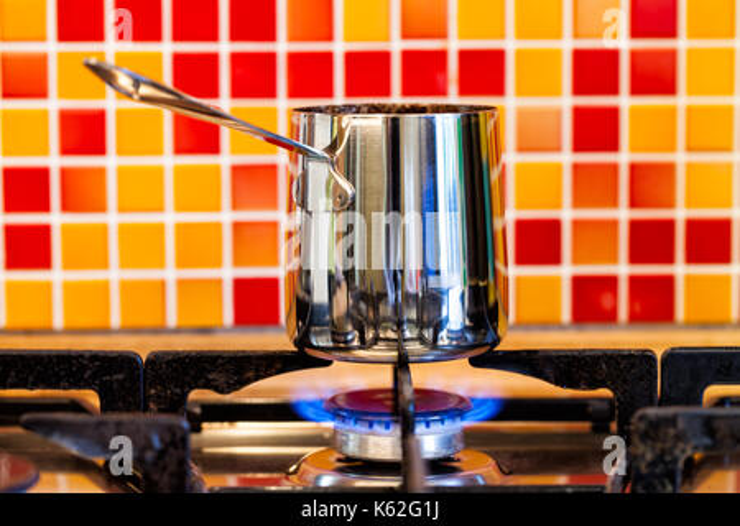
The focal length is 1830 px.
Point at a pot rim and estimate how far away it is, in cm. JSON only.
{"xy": [395, 109], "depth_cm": 85.3}
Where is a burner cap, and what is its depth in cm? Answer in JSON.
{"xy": [383, 428], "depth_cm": 74.8}
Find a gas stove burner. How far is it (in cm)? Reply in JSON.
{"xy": [392, 472], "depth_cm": 74.1}
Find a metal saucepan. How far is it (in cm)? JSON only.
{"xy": [382, 224], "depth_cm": 75.8}
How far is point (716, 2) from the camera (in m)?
0.941
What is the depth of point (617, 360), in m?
0.801
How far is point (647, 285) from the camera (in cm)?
95.4
